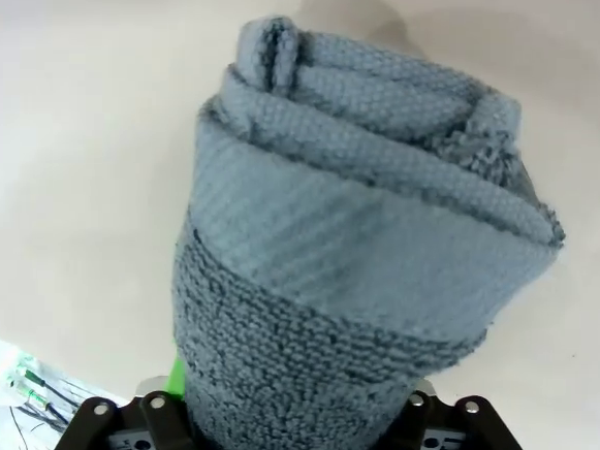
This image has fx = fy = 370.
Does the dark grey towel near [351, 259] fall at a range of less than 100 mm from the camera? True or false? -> true
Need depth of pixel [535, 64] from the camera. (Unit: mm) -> Roughly 89 mm from the viewpoint.
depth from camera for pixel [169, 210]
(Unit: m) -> Maybe 0.14 m.
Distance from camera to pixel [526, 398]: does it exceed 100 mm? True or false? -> true
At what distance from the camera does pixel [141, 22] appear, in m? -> Pixel [141, 22] sits about 0.10 m away.
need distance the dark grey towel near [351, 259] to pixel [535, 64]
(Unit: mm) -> Around 88 mm.
